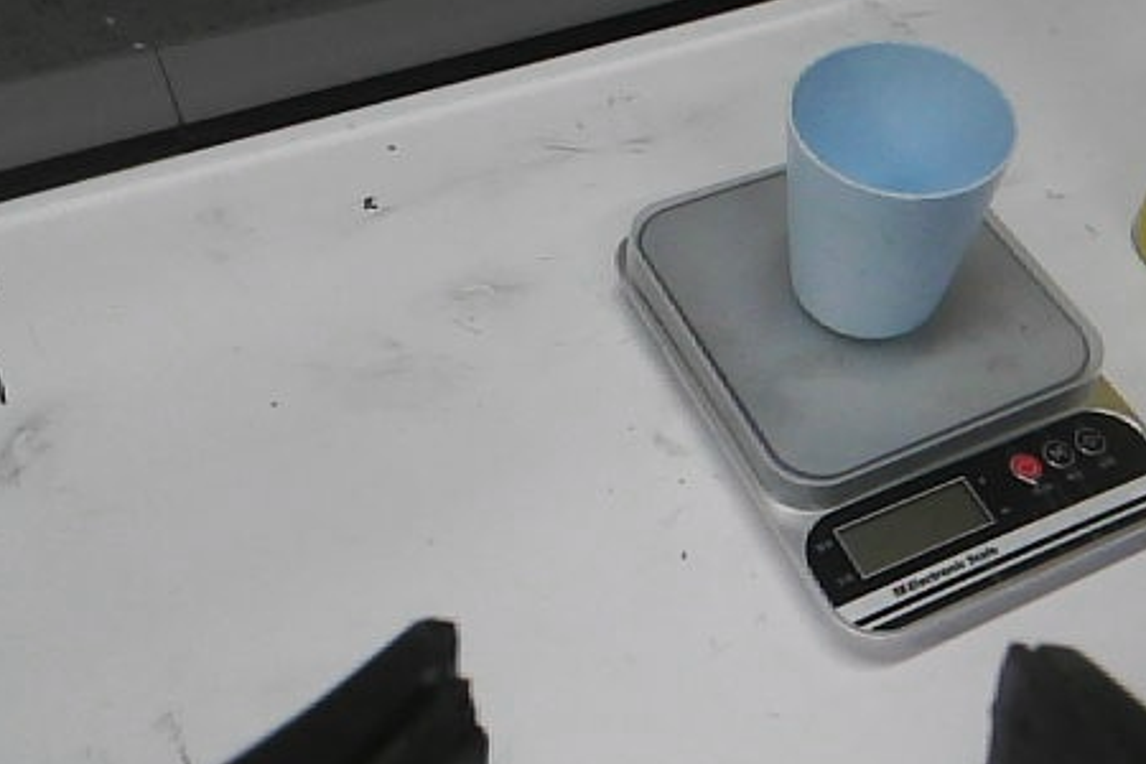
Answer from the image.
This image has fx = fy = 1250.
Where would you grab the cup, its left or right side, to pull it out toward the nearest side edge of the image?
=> right
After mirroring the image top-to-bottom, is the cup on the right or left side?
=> right
